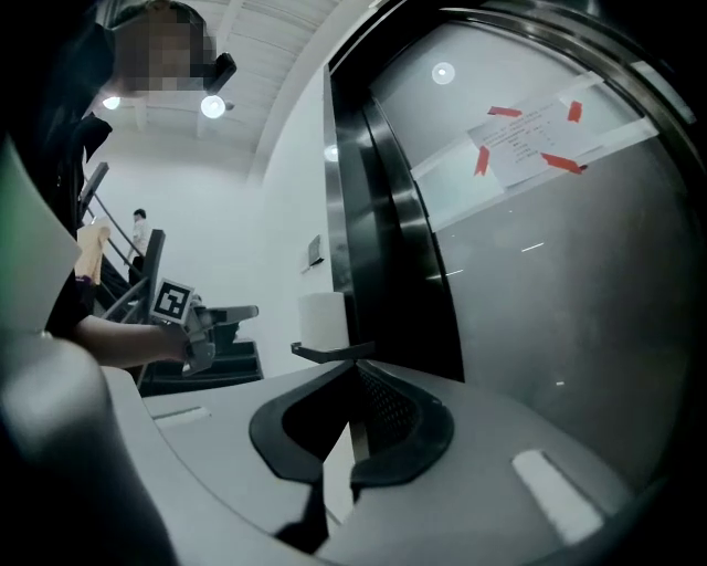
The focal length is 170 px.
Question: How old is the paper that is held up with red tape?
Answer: I can't tell how old the paper is from the photo.

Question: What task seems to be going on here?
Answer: Possibly handling the white roll with grippers.

Question: Estimate the camera's range to the point seen at (331,355). I need it in millimeters.
Answer: Around 225 mm.

Question: How far away from the viewer does point (359,352) sit? I need it in millimeters.
Answer: Around 253 mm.

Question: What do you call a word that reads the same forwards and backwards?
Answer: A word that reads the same forwards and backwards is called a palindrome.

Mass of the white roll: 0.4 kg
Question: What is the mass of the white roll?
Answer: The white roll has a mass of 0.4 kg.

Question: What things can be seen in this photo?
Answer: There is a white roll on a dark support, a shiny metallic surface with a taped-up paper, a black gripper, a square black-and-white marker, stairs and people.

